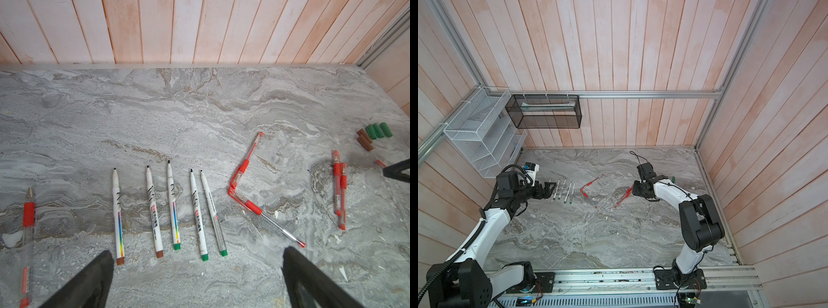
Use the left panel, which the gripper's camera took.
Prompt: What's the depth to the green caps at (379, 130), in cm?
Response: The depth is 49.6 cm.

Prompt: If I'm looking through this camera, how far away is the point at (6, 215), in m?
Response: Somewhere near 0.215 m.

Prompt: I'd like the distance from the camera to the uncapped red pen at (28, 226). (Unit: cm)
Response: 21.2 cm or so.

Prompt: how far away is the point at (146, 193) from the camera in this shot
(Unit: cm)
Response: The point at (146, 193) sits about 27.3 cm away.

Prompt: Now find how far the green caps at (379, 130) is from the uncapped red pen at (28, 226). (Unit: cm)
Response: That's roughly 77.6 cm.

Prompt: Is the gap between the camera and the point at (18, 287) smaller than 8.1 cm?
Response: No.

